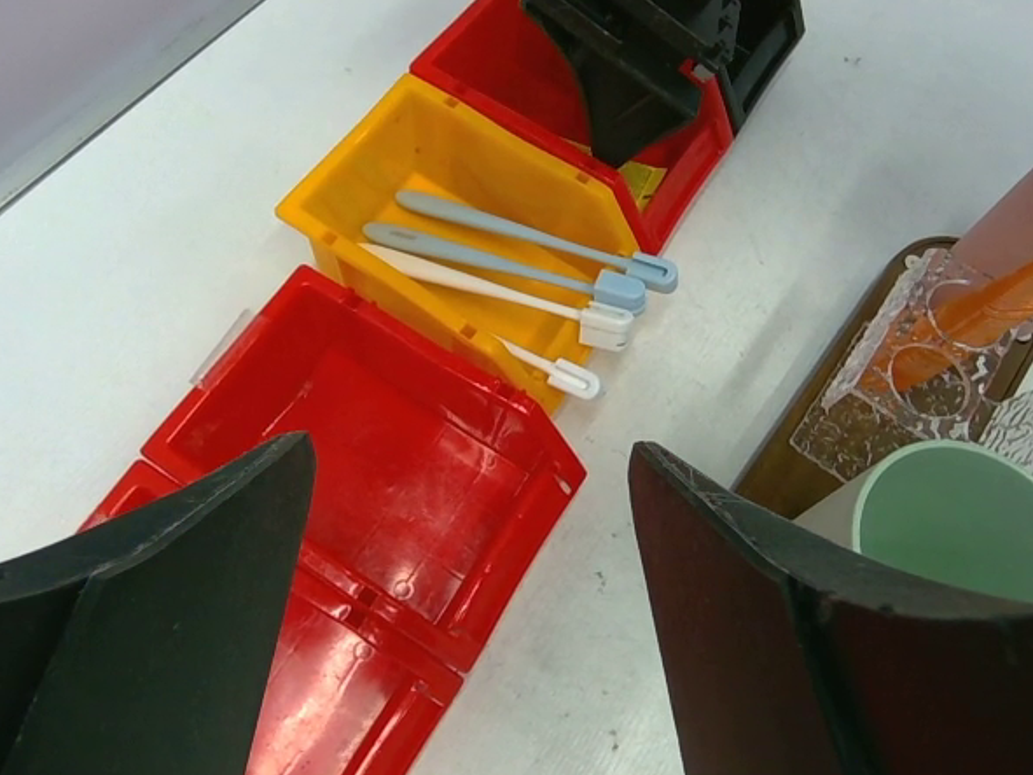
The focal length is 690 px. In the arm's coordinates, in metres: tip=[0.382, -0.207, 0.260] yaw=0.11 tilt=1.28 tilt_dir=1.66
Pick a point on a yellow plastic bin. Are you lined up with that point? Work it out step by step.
Yellow plastic bin: at (422, 140)
Spot straight below the gripper: (456, 578)
Error right in the image ≈ -0.030 m
Error up in the image ≈ 0.259 m
Image right, in the arm's axes = (cos(yaw), sin(yaw)) = (cos(0.11), sin(0.11)) = (0.994, 0.110)
Image up, in the arm's axes = (-sin(yaw), cos(yaw)) = (-0.110, 0.994)
Move = error right × image right + error up × image up = -0.030 × (0.994, 0.110) + 0.259 × (-0.110, 0.994) = (-0.058, 0.254) m
New position = tip + move = (0.382, -0.207) + (-0.058, 0.254) = (0.324, 0.047) m
Distance to move = √((-0.058)² + 0.254²) = 0.261 m
Lined up (within 0.02 m)? 0.261 ≥ 0.02, so no
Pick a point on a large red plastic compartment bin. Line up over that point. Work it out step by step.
Large red plastic compartment bin: at (492, 60)
Spot straight below the gripper: (456, 578)
Error right in the image ≈ 0.014 m
Error up in the image ≈ 0.336 m
Image right, in the arm's axes = (cos(yaw), sin(yaw)) = (cos(0.11), sin(0.11)) = (0.994, 0.110)
Image up, in the arm's axes = (-sin(yaw), cos(yaw)) = (-0.110, 0.994)
Move = error right × image right + error up × image up = 0.014 × (0.994, 0.110) + 0.336 × (-0.110, 0.994) = (-0.023, 0.336) m
New position = tip + move = (0.382, -0.207) + (-0.023, 0.336) = (0.359, 0.129) m
Distance to move = √((-0.023)² + 0.336²) = 0.337 m
Lined up already (within 0.02 m)? 0.337 ≥ 0.02, so no
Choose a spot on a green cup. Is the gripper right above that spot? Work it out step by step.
Green cup: at (942, 511)
Spot straight below the gripper: (456, 578)
Error right in the image ≈ 0.203 m
Error up in the image ≈ 0.018 m
Image right, in the arm's axes = (cos(yaw), sin(yaw)) = (cos(0.11), sin(0.11)) = (0.994, 0.110)
Image up, in the arm's axes = (-sin(yaw), cos(yaw)) = (-0.110, 0.994)
Move = error right × image right + error up × image up = 0.203 × (0.994, 0.110) + 0.018 × (-0.110, 0.994) = (0.200, 0.040) m
New position = tip + move = (0.382, -0.207) + (0.200, 0.040) = (0.582, -0.167) m
Distance to move = √(0.200² + 0.040²) = 0.204 m
Lined up (within 0.02 m)? 0.204 ≥ 0.02, so no
